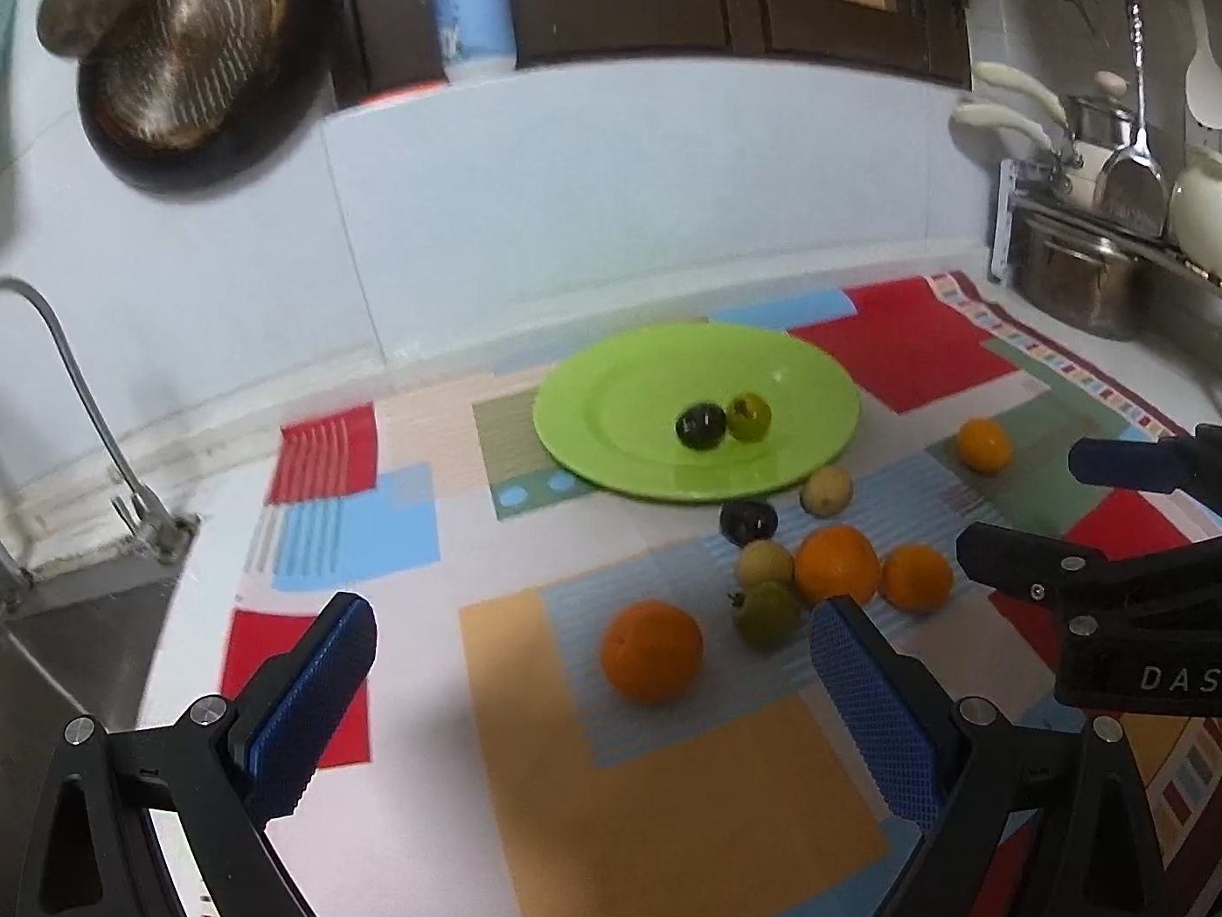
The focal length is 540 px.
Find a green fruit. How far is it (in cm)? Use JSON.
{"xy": [766, 612], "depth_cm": 20.2}
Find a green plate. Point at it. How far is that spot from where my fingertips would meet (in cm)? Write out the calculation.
Where the fingertips would meet: at (591, 586), depth ≈ 13.1 cm
Green plate: at (610, 403), depth ≈ 37.7 cm
Ahead = object depth − fingertip depth = 37.7 − 13.1 = 24.6 cm
Right of the fingertips ≈ 1.3 cm
Down from the fingertips ≈ -6.5 cm
Total distance = √(ahead² + right² + down²) = √(24.6² + 1.3² + (-6.5)²) = 25.5 cm
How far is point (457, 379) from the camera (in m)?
0.421
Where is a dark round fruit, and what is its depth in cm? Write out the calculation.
Location: (746, 522)
Opposite edges: (719, 525), (777, 520)
Span in the image = √((777 − 719)² + (525 − 520)²) = 58 px
Real span ≈ 2.9 cm
Distance from the camera = focal length × real span ÷ span in the image = 540 × 2.9 ÷ 58 = 27.0 cm
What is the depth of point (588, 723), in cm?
19.5
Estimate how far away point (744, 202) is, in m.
0.429
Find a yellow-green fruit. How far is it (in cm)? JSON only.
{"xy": [766, 561], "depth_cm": 22.3}
